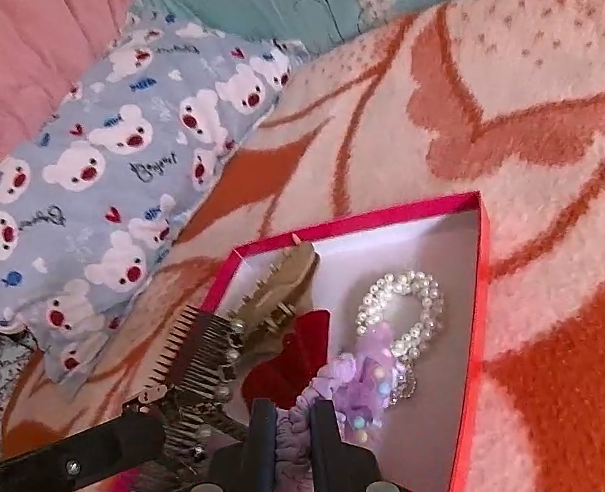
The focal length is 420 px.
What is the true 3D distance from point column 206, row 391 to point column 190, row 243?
10.9 in
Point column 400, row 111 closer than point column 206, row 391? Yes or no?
No
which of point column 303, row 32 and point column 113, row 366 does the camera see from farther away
Point column 303, row 32
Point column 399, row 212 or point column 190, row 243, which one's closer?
Point column 399, row 212
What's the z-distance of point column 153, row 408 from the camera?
6.4 in
